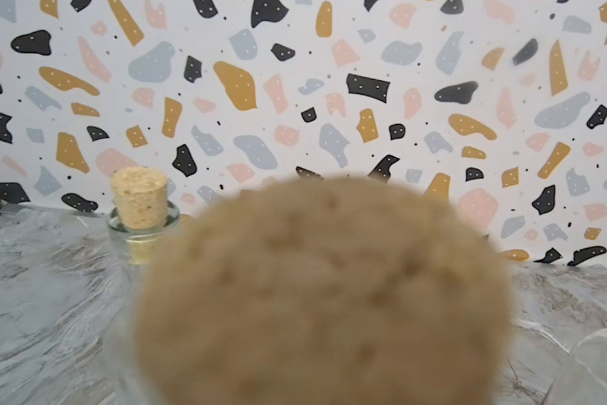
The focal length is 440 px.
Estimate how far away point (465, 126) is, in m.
0.56
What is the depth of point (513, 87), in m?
0.53
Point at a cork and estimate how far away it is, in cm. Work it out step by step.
Position in the image: (141, 185)
Endpoints: (138, 166), (138, 229)
Apparent span = 229 - 166 = 63 px
Actual span ≈ 2.4 cm
Distance from the camera = focal length · actual span / apparent span = 440 · 2.4 / 63 = 16.8 cm
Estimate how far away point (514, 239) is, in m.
0.65
